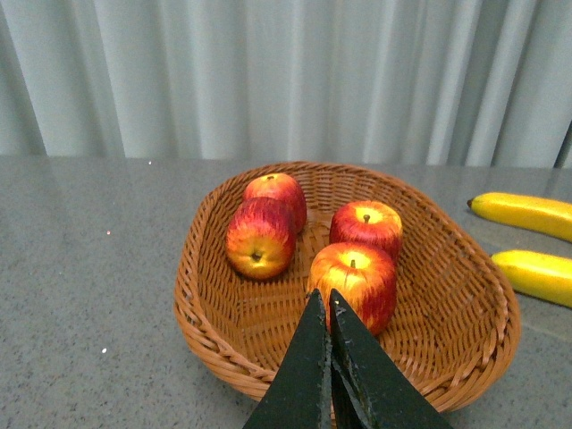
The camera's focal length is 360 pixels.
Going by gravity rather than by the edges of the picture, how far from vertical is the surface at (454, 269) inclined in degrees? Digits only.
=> 26
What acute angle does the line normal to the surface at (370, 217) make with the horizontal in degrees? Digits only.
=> 80
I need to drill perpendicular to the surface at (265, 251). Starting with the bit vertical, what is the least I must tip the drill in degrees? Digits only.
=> 88
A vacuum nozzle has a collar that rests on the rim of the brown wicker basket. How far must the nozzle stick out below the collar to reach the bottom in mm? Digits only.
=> 60
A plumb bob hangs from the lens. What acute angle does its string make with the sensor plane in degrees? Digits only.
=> 28
